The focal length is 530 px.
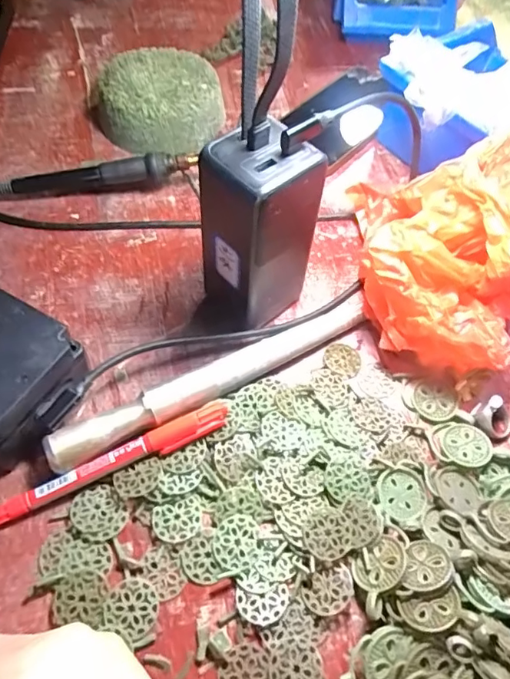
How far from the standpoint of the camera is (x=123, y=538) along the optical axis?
0.29m

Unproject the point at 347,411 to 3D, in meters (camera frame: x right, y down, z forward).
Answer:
(0.058, 0.045, 0.332)

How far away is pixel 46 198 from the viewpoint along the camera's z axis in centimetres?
42.1

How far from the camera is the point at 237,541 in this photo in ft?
0.94

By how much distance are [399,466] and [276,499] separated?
75 millimetres

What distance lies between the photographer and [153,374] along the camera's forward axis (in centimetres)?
34.7

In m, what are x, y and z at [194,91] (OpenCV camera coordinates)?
(-0.053, -0.218, 0.448)

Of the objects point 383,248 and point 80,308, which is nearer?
point 383,248

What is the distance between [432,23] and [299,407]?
0.50 m

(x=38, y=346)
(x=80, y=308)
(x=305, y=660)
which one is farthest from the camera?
(x=80, y=308)

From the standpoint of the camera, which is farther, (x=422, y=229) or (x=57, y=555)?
(x=422, y=229)

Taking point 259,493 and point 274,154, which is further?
point 259,493

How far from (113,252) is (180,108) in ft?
0.47

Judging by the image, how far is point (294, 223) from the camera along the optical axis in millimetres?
292

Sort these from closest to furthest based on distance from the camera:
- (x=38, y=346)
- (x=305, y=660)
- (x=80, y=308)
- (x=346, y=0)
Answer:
(x=305, y=660), (x=38, y=346), (x=80, y=308), (x=346, y=0)

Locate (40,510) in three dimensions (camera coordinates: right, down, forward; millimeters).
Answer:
(-115, 92, 297)

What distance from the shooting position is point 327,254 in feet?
1.34

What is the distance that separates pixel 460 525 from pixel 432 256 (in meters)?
0.15

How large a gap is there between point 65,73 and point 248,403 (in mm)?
406

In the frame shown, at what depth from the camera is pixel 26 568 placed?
0.28 m

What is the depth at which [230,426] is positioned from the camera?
0.31 meters

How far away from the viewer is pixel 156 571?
283 millimetres

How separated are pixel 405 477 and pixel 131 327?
0.20 meters
